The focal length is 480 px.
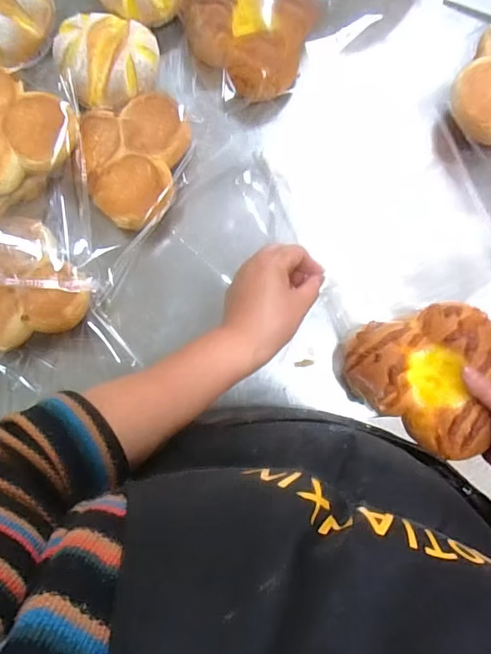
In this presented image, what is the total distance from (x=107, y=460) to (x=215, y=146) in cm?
41.0

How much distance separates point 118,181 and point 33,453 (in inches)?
13.61

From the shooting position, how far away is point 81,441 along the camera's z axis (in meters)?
0.297

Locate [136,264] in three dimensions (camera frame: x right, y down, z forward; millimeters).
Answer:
(-129, -72, 566)

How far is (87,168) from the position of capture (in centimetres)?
53.1

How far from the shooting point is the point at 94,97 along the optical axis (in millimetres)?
563

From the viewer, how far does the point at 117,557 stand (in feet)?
0.565

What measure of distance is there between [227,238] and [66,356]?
0.224 metres

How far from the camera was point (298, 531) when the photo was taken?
0.615 feet

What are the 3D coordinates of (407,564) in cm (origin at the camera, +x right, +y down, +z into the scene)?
(6.7, 9.9, 19.5)

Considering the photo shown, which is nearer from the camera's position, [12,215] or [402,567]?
[402,567]

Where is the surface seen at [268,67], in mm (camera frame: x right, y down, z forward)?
(24, -285, 556)

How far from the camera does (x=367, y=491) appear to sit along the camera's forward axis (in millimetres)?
299

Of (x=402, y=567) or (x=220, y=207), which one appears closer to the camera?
(x=402, y=567)

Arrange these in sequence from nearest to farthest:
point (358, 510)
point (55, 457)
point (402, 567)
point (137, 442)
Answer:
point (402, 567), point (358, 510), point (55, 457), point (137, 442)

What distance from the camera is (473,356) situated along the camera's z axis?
44.6 centimetres

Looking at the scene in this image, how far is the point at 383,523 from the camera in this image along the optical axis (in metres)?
0.208

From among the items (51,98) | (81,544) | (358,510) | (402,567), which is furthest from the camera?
(51,98)

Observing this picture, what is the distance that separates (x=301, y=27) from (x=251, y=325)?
0.384m

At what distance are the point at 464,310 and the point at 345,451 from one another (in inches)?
8.72

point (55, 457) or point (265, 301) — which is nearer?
point (55, 457)

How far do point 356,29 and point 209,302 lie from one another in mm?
340

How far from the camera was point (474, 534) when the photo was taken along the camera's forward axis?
315 mm
